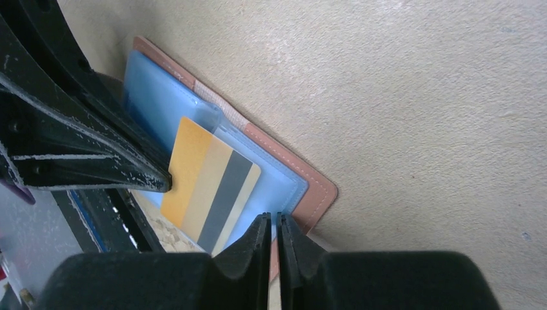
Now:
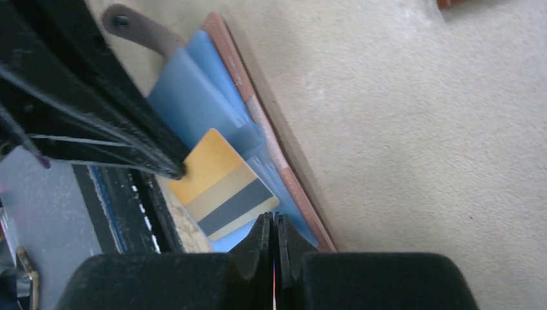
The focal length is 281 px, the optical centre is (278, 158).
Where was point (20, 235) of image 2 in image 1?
[22, 277]
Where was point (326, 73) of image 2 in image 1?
[261, 62]
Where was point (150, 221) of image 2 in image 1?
[135, 239]
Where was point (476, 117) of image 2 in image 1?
[400, 77]
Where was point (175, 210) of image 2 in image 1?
[155, 224]
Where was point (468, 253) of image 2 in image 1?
[420, 213]
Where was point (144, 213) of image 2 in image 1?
[128, 232]
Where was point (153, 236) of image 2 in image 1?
hidden
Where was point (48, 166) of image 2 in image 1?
[33, 202]
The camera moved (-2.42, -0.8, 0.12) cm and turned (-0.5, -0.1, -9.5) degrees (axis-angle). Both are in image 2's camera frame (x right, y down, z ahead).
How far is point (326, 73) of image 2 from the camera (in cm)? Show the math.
Same point in image 1: (261, 62)
Lens distortion: small
Without the rotation = (261, 62) rotated by (0.5, 0.1, 9.5) degrees = (278, 58)
Shift in x = 278 - 326 = -48 px
Pixels from centre = 278 - 278 = 0 px
Depth = (focal length * move right - pixels from centre * move ahead) / shift = (281 * (-2.42) - 0 * 0.12) / (-48) = (-680.02 - 0) / (-48) = -680.02 / (-48) = 14.2 cm
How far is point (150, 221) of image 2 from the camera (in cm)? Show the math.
Same point in image 1: (135, 239)
Lens distortion: small
Without the rotation = (135, 239) rotated by (0.5, 0.1, 9.5) degrees = (125, 212)
Shift in x = 125 - 150 = -25 px
Pixels from centre = 125 - 278 = -153 px
Depth = (focal length * move right - pixels from centre * move ahead) / shift = (281 * (-2.42) - (-153) * 0.12) / (-25) = (-680.02 - (-18.36)) / (-25) = -661.66 / (-25) = 26.5 cm
